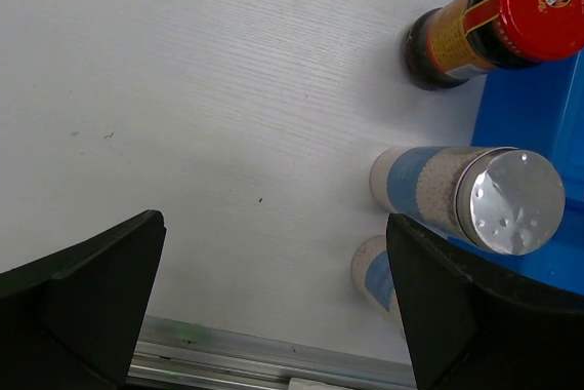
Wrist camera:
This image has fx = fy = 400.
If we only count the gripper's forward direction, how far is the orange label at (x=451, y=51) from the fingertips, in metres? About 0.159 meters.
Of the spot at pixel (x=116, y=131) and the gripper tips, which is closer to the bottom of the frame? The gripper tips.
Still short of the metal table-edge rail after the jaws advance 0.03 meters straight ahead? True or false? False.
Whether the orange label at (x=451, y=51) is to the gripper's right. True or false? True.
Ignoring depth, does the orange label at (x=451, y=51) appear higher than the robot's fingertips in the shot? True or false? True.
